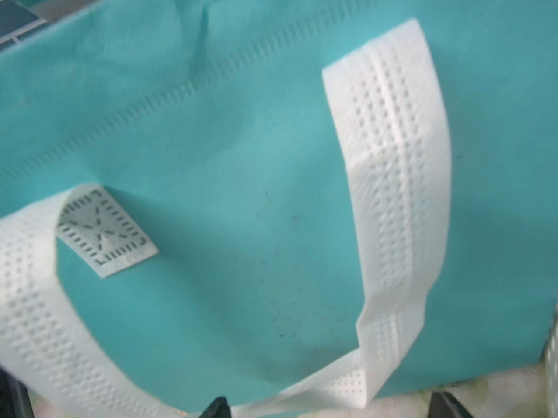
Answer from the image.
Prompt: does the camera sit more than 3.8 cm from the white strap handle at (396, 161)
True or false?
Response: True

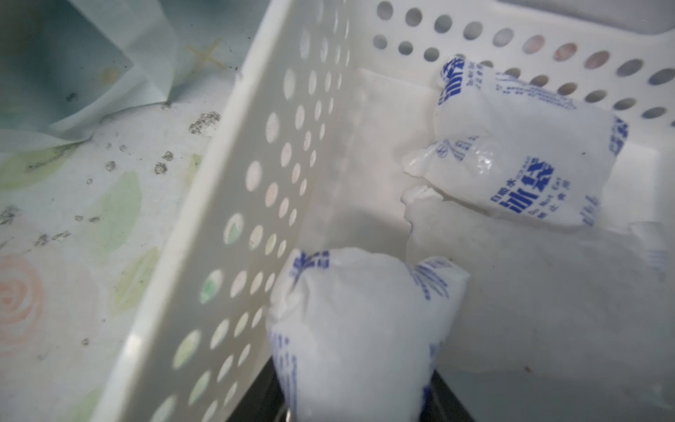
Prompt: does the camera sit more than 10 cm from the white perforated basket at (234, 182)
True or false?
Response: False

